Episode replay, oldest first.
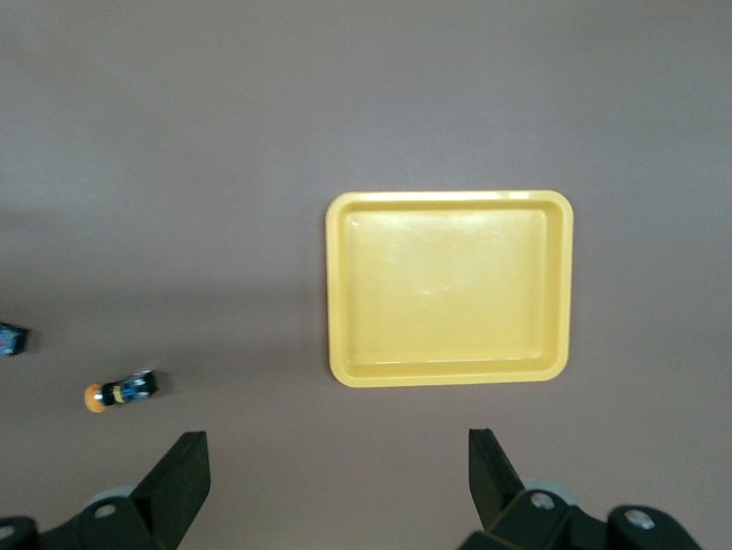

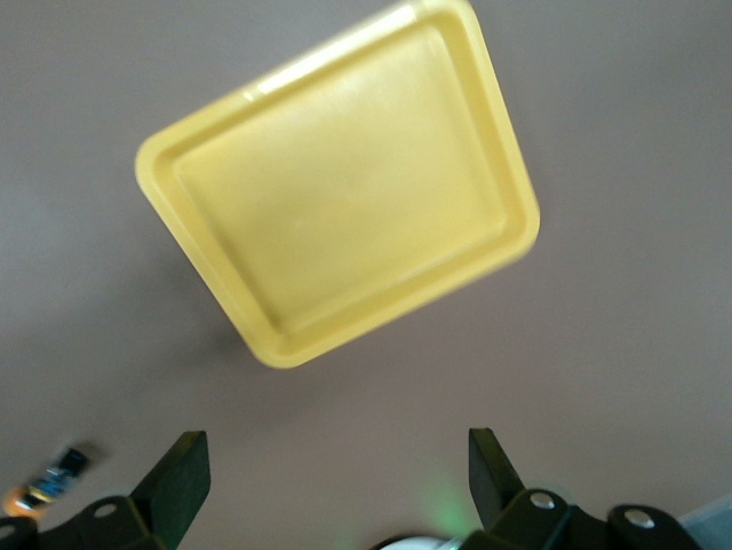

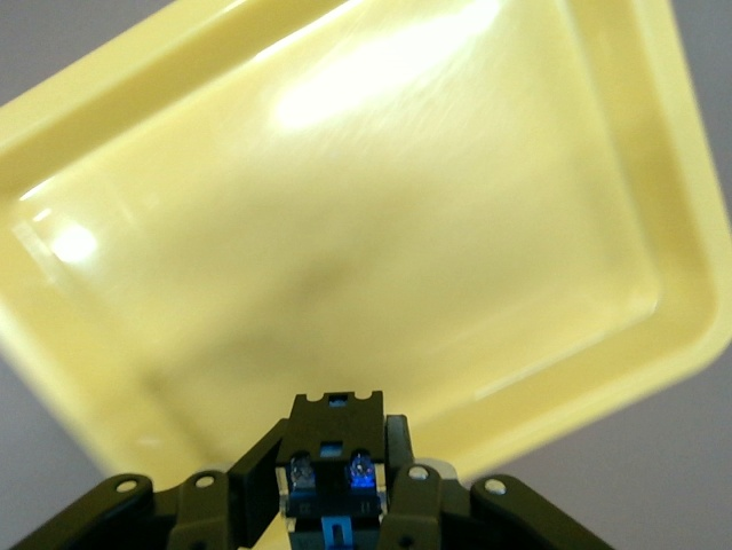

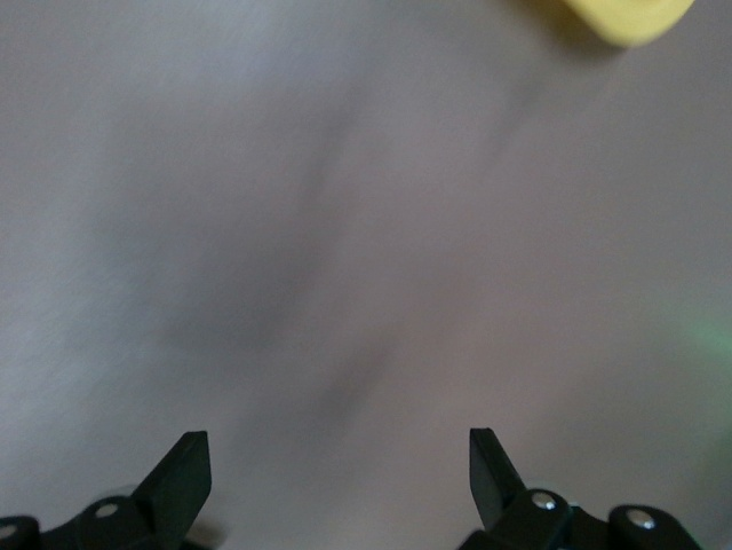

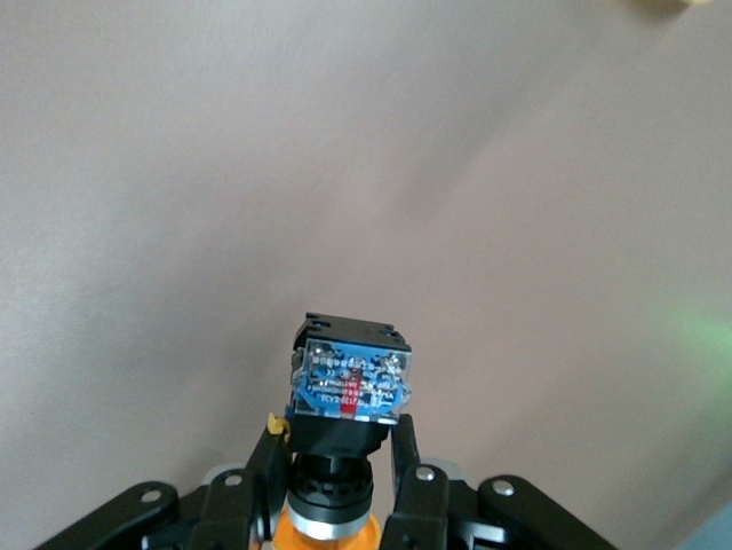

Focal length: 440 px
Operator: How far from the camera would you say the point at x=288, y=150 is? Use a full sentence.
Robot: Looking through the camera, the point at x=288, y=150 is about 27.7 cm away.
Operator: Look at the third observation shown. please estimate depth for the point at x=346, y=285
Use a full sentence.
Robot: The point at x=346, y=285 lies at roughly 23.7 cm from the camera.
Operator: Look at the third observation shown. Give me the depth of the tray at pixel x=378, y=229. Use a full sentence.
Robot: Along the camera's viewing axis, the tray at pixel x=378, y=229 is 22.9 cm out.
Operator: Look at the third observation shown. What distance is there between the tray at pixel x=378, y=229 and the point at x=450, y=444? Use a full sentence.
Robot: The estimated distance from the point at x=450, y=444 to the tray at pixel x=378, y=229 is 12.6 cm.
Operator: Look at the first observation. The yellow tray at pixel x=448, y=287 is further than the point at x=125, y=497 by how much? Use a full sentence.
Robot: Seen from the camera, the yellow tray at pixel x=448, y=287 lies further off than the point at x=125, y=497 by about 51.6 cm.
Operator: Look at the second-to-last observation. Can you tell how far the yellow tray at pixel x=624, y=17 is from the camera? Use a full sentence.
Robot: The camera is separated from the yellow tray at pixel x=624, y=17 by 21.6 cm.
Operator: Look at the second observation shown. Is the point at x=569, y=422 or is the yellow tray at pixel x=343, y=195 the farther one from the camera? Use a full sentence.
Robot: Checking the point at x=569, y=422 against the yellow tray at pixel x=343, y=195, the farther from the camera turns out to be the point at x=569, y=422.
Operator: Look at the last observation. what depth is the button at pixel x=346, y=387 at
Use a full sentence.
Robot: The z-distance from the camera to the button at pixel x=346, y=387 is 13.2 cm.
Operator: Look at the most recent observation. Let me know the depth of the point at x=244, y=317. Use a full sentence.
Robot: Measured from the camera, the point at x=244, y=317 is 31.4 cm away.
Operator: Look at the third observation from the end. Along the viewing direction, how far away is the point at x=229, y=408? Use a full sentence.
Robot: The image puts the point at x=229, y=408 at a depth of 25.5 cm.
